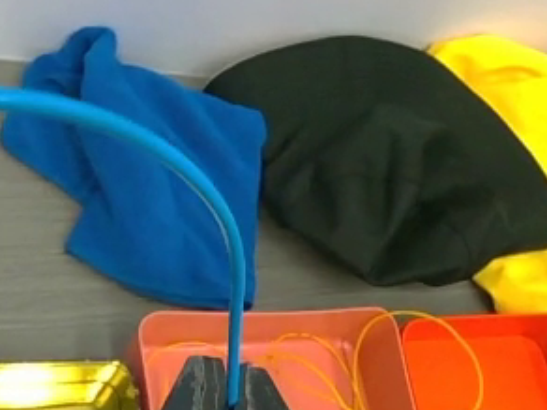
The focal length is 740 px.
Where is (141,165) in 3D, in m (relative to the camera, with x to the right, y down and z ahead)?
(-0.089, -0.026, 0.494)

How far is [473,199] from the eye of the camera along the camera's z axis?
595 millimetres

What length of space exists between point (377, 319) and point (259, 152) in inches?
6.02

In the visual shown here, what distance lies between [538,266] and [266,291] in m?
0.246

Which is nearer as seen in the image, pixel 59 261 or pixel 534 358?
pixel 59 261

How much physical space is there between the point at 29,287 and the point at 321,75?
277 millimetres

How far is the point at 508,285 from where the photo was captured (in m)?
0.614

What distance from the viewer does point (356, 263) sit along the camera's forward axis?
52.8 centimetres

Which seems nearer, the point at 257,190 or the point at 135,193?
the point at 135,193

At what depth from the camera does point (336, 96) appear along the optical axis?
588 mm

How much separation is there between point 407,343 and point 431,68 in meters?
0.226

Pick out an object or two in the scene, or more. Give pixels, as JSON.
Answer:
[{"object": "blue cable", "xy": [19, 100]}]

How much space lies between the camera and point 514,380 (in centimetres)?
59.6

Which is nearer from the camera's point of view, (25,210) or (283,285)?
(25,210)

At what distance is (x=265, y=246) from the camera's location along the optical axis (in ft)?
1.847

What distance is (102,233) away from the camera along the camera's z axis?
0.492 m

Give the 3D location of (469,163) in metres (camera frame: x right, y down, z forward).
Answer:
(0.159, -0.032, 0.615)

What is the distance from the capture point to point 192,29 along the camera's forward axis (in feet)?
1.870
